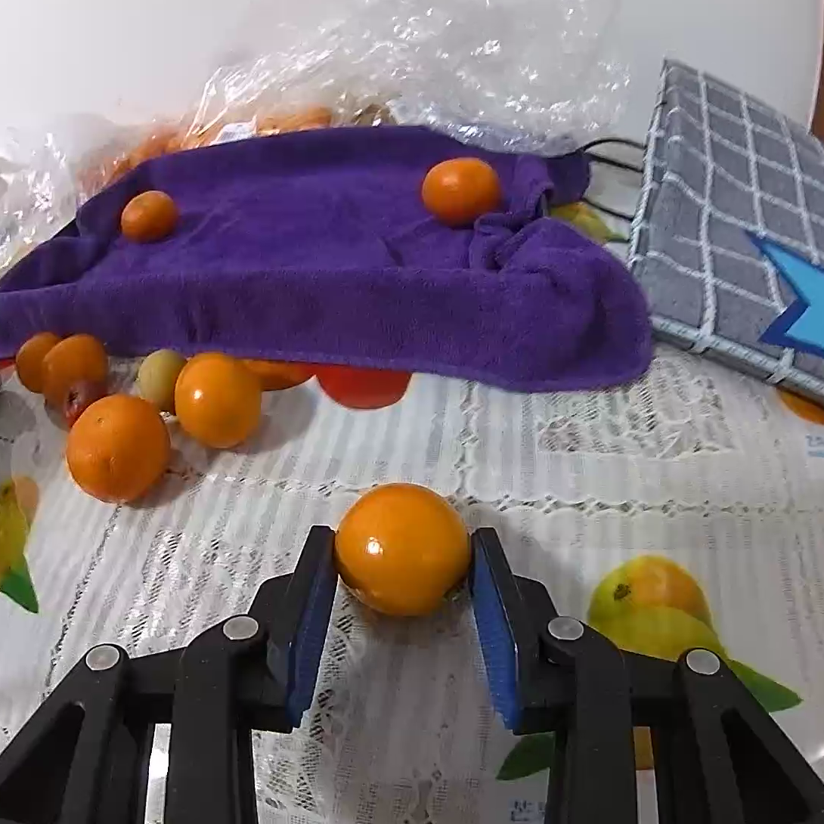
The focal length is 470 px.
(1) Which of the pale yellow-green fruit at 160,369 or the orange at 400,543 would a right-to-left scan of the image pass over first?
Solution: the orange
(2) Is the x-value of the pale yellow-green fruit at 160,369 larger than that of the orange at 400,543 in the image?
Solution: no
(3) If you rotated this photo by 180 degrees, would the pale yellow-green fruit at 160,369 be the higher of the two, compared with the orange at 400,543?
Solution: no
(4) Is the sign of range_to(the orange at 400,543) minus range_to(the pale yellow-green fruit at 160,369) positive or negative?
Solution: negative
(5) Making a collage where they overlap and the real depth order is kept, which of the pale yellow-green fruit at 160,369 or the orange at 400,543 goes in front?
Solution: the orange
